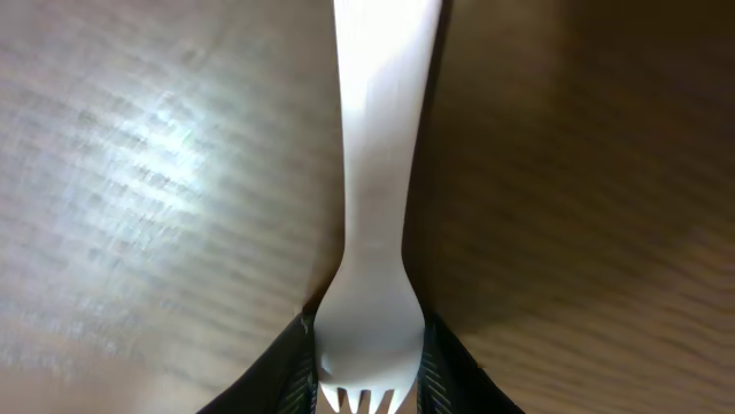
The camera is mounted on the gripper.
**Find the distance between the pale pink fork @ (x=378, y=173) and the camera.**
7.6 cm

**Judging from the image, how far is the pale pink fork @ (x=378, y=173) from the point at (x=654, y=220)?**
6.4 cm

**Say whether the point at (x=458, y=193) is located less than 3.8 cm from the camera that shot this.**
nope

